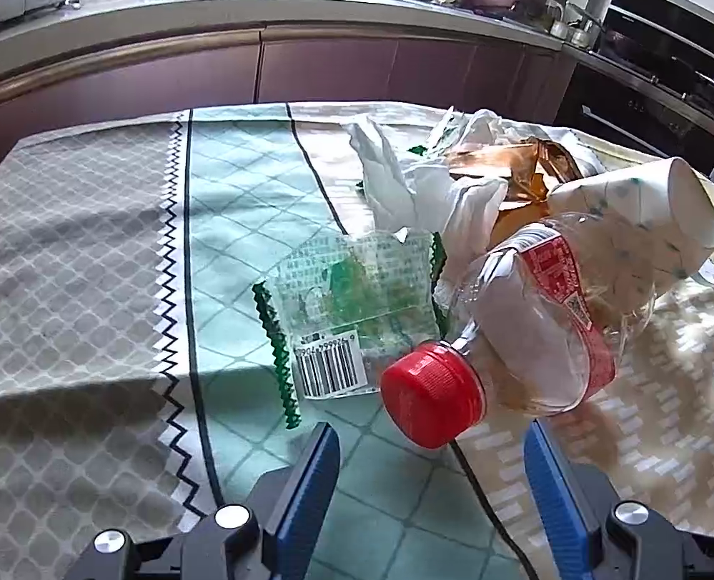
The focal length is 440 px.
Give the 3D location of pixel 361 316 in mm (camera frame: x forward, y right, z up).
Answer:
(148, 1, -9)

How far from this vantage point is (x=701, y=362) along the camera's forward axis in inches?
7.82

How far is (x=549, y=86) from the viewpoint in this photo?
149.9cm

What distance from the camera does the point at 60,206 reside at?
0.22 metres

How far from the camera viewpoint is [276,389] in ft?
0.50

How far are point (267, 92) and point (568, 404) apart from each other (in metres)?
0.66

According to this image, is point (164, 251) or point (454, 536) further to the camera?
point (164, 251)

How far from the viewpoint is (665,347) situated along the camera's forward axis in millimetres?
207

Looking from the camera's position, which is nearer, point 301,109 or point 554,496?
point 554,496

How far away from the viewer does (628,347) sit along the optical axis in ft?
0.66

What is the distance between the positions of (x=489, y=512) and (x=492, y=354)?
0.05 m

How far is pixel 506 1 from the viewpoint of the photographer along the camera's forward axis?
1545 mm

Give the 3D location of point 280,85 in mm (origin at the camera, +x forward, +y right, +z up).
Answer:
(662, -135, 333)

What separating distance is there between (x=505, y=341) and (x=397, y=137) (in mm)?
258

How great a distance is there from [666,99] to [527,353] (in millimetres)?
1727

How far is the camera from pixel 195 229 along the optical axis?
219 mm

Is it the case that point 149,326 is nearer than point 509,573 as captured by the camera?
No

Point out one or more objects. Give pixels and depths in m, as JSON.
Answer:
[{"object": "crushed bottle", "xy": [541, 322], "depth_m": 0.140}, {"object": "tablecloth", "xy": [69, 286], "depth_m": 0.174}]
